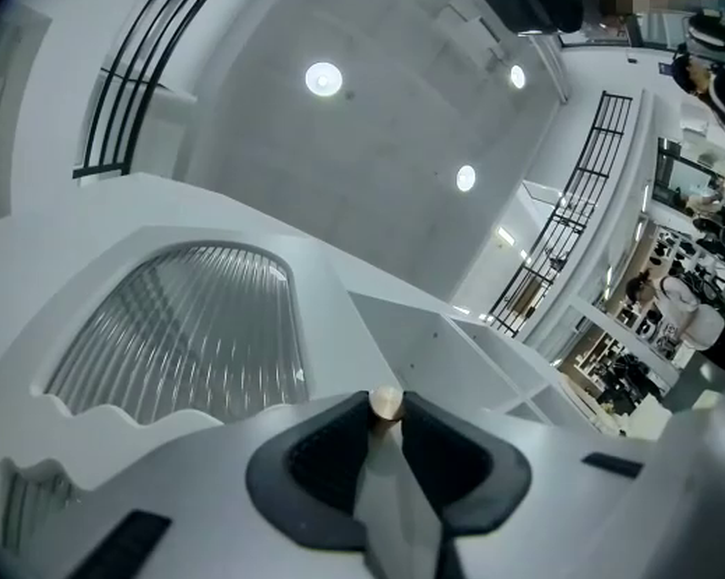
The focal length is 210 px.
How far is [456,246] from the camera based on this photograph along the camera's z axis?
491.6cm

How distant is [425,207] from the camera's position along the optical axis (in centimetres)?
443.2

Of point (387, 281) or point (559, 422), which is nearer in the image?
point (559, 422)

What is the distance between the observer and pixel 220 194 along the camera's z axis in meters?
1.620

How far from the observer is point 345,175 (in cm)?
377.4

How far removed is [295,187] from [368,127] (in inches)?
68.82

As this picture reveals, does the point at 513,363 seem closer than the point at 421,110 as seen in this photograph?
Yes

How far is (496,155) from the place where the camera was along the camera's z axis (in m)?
3.869

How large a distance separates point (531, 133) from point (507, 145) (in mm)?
836

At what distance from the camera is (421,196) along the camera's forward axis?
430.0cm

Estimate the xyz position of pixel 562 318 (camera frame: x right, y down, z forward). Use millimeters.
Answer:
(3637, 529, 2907)

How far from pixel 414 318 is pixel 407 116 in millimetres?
4485

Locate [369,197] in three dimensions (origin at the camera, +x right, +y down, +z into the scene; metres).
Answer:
(0.125, -1.896, 4.147)

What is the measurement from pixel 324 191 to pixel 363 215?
94.8 cm

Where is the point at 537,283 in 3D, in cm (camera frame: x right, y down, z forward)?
(368.2, -13.5, 364.6)

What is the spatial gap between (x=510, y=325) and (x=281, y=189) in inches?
213.51

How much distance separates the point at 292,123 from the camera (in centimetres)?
301.0

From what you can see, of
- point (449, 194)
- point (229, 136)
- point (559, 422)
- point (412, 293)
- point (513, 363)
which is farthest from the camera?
point (449, 194)

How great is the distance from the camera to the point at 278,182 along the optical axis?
352.1 cm

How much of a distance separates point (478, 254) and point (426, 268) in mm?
1462

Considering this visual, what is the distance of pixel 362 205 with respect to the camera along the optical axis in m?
4.226

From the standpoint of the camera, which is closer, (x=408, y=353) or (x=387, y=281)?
(x=408, y=353)

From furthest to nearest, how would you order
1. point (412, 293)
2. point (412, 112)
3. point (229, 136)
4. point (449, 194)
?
point (449, 194)
point (412, 112)
point (229, 136)
point (412, 293)
